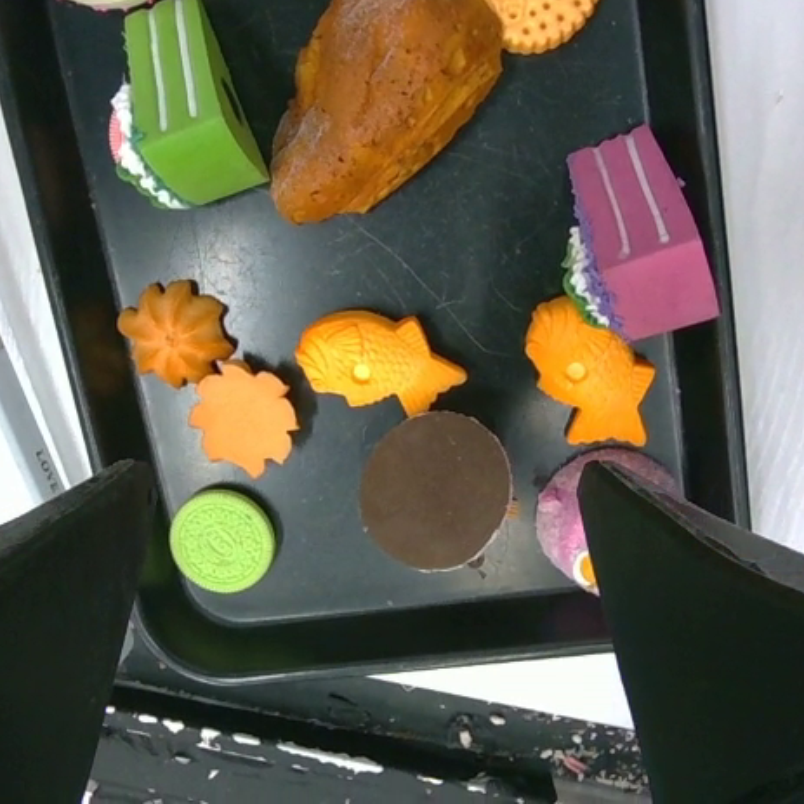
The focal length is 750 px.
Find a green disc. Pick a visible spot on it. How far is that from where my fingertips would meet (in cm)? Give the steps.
Where the fingertips would meet: at (363, 474), depth ≈ 15.0 cm
Green disc: at (221, 540), depth ≈ 30.9 cm
Forward = object depth − fingertip depth = 30.9 − 15.0 = 15.9 cm
Right of the fingertips ≈ -6.0 cm
Down from the fingertips ≈ 4.5 cm
Distance = √(forward² + right² + down²) = √(15.9² + (-6.0)² + 4.5²) = 17.6 cm
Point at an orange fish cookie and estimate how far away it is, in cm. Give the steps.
Location: (377, 360)
Edge pixels: (296, 348), (466, 375)
Size in the image = √((466 − 296)² + (375 − 348)²) = 172 px
Physical size ≈ 6.4 cm
Distance from the camera = focal length × physical size / size in the image = 750 × 6.4 / 172 = 27.9 cm
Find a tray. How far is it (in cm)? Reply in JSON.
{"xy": [474, 249], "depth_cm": 28.1}
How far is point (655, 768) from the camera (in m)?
0.112
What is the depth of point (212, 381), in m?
0.290
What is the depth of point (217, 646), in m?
0.317
